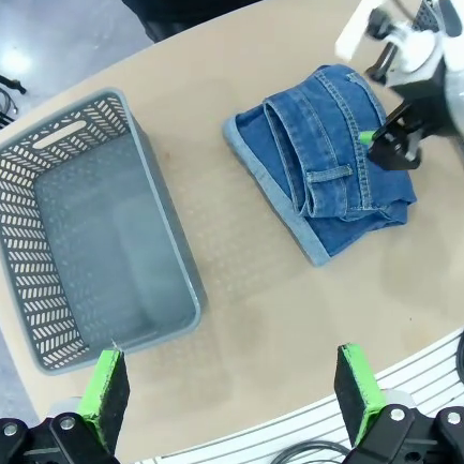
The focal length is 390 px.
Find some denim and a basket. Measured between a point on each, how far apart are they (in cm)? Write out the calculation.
Denim: pixel (295, 141), depth ≈ 46.2 cm
Basket: pixel (95, 251), depth ≈ 54.9 cm
Offset across the image ≈ 30.8 cm
Depth offset = 54.9 - 46.2 = 8.7 cm
Total distance = √(offset across the image² + depth offset²) = √(30.8² + 8.7²) = 32.0 cm
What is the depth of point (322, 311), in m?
0.51
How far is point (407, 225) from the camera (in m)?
0.51
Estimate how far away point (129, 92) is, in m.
0.57
